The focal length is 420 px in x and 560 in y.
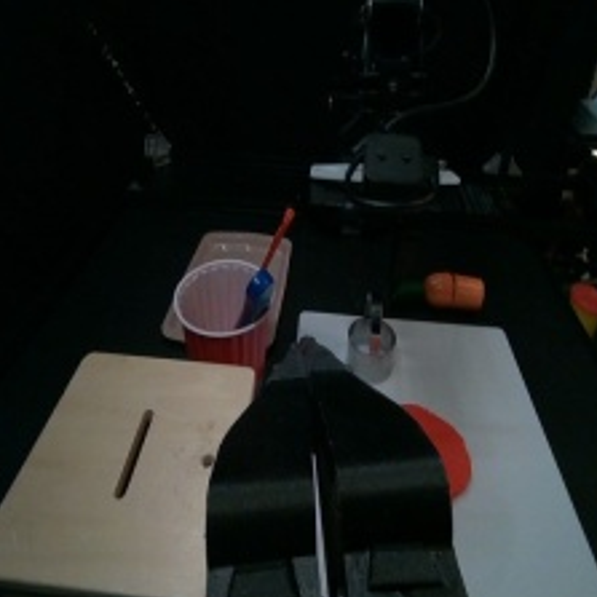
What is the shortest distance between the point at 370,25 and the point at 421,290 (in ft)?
0.976

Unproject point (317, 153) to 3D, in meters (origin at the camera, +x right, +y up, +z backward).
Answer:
(0.039, 0.227, -0.879)

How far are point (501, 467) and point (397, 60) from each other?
30.5 centimetres

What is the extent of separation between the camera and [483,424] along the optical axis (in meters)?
0.440

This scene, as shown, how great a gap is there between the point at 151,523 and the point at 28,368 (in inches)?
13.71

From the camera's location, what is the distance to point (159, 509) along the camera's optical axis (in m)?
0.252

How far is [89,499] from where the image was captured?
0.837ft

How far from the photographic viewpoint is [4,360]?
1.626ft

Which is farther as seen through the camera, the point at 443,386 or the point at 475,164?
the point at 475,164

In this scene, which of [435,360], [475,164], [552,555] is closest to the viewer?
[552,555]

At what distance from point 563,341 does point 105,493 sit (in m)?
0.538

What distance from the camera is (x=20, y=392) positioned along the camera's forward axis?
476 mm

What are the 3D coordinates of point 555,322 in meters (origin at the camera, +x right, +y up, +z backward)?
(0.342, -0.024, -0.557)

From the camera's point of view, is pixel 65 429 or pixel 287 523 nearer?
pixel 287 523

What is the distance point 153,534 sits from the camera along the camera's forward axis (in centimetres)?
24.3

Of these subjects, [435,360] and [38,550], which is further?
[435,360]

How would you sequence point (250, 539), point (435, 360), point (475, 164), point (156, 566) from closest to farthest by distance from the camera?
1. point (250, 539)
2. point (156, 566)
3. point (435, 360)
4. point (475, 164)

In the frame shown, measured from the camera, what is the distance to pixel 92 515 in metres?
0.249

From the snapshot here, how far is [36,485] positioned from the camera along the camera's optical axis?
0.260m

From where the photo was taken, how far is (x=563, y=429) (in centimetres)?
44.6

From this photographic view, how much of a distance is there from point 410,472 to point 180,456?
0.237 meters

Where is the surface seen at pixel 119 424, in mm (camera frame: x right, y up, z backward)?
(-125, -66, -290)

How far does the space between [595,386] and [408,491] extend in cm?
53.8
